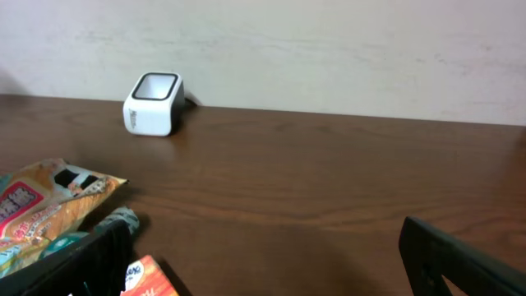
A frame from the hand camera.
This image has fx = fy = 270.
Checking alignment with the packet at <52, 192>: does the arm go left or right?
left
What's the approach distance from the fingertips to the packet at <52, 192>? Use mm. Leave out the unit.
165
